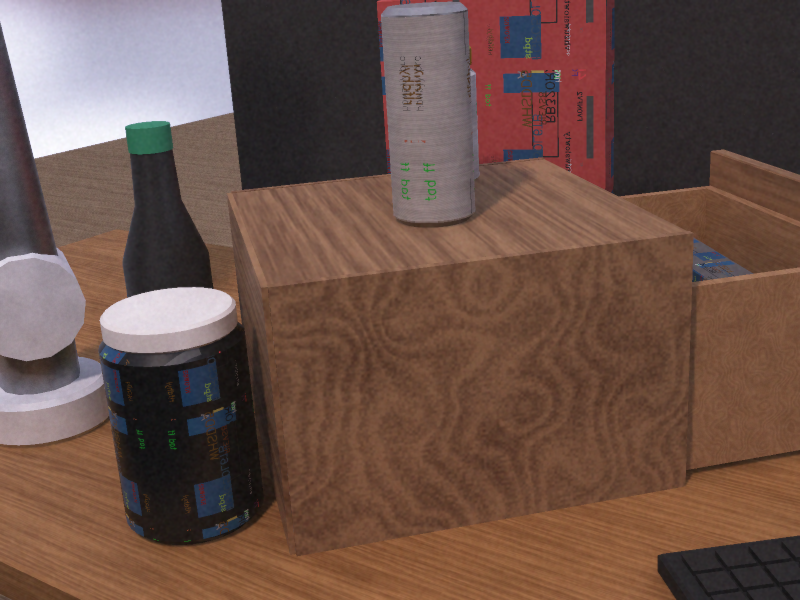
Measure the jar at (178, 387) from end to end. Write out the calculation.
Real size ≈ 15.6 cm
Opposite edges: (163, 289), (203, 542)
Apparent size = √((203 - 163)² + (542 - 289)²) = 256 px
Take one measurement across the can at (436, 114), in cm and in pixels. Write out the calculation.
Real size ≈ 5.2 cm
Opposite edges: (387, 117), (471, 112)
Apparent size = √((471 - 387)² + (117 - 112)²) = 84 px
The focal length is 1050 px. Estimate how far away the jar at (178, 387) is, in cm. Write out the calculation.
Depth = focal length · real size / apparent size = 1050 · 15.6 / 256 = 64.0 cm
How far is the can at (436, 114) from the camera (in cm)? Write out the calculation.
Depth = focal length · real size / apparent size = 1050 · 5.2 / 84 = 65.0 cm
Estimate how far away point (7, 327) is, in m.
0.75
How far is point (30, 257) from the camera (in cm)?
74.1
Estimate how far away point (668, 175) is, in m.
1.18
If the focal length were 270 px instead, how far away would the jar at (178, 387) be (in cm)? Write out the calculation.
Depth = focal length · real size / apparent size = 270 · 15.6 / 256 = 16.5 cm
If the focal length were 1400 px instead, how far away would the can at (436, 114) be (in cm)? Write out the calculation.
Depth = focal length · real size / apparent size = 1400 · 5.2 / 84 = 86.7 cm
